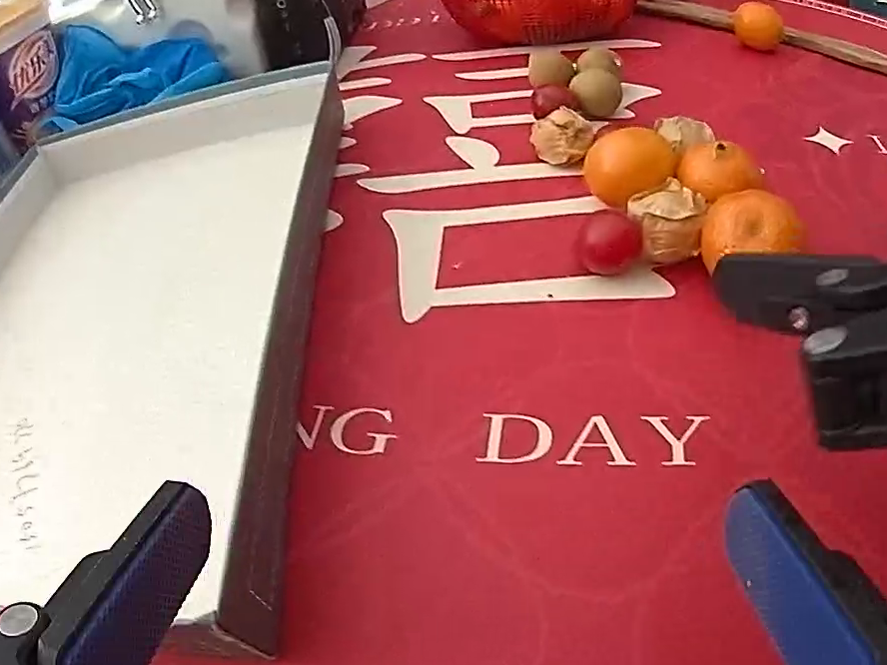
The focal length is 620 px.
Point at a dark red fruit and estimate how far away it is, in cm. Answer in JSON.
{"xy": [610, 241], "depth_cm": 20.1}
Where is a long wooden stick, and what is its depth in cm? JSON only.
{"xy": [843, 52], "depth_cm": 32.9}
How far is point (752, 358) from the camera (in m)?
0.180
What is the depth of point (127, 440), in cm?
18.4
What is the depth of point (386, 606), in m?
0.141
